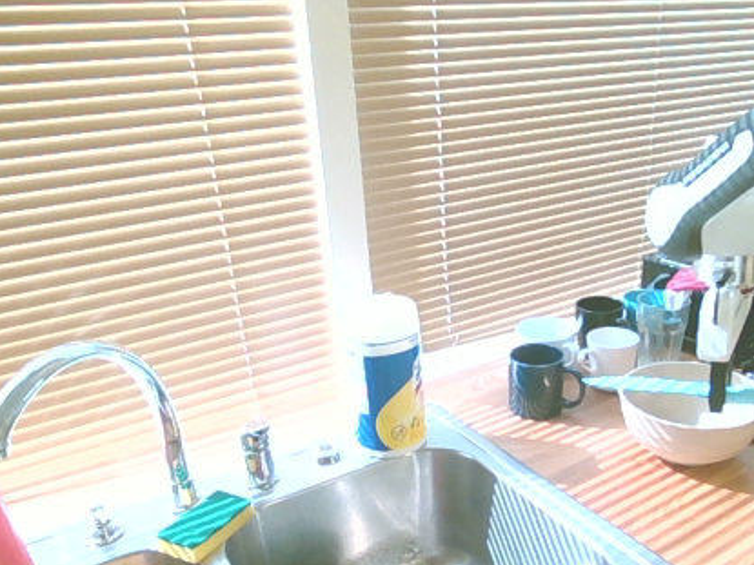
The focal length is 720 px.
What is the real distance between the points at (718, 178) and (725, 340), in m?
0.236
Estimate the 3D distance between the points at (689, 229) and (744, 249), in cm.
7.9
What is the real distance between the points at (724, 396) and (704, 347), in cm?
12.5
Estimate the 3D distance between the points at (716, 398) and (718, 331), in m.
0.144
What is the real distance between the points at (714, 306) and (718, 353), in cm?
5.7
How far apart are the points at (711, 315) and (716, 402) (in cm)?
16.8
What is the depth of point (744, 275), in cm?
85.4
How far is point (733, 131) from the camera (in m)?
0.634
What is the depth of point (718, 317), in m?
0.827
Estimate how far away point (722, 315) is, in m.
0.826
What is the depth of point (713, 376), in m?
0.926
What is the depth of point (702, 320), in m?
0.837
